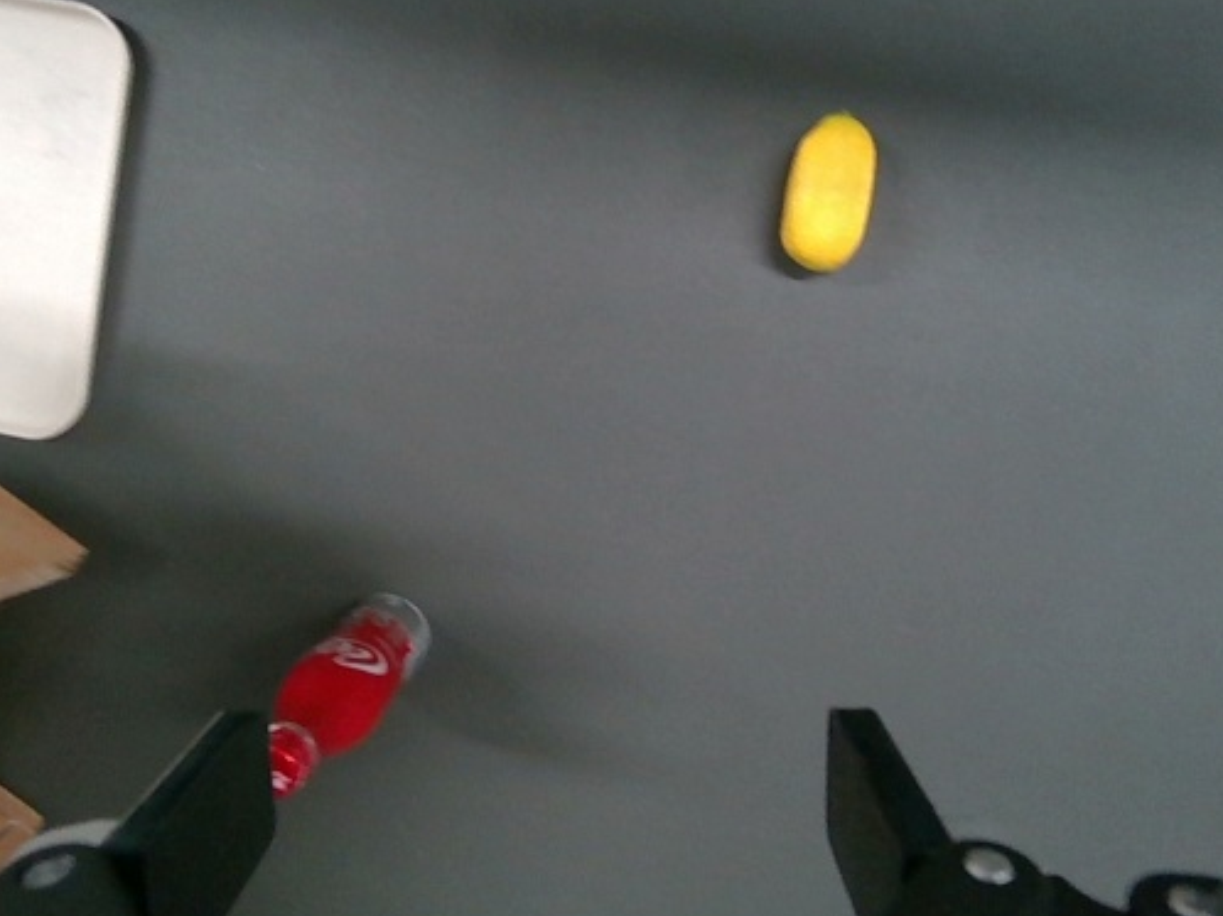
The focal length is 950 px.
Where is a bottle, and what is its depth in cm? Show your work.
Pixel: (337, 691)
Opposite edges: (302, 658), (373, 729)
Size in pixels = √((373 − 302)² + (729 − 658)²) = 100 px
Physical size ≈ 5.2 cm
Depth = focal length × physical size ÷ size in pixels = 950 × 5.2 ÷ 100 = 49.4 cm
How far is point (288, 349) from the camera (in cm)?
58.8
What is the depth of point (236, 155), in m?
0.577
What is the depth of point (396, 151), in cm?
57.4
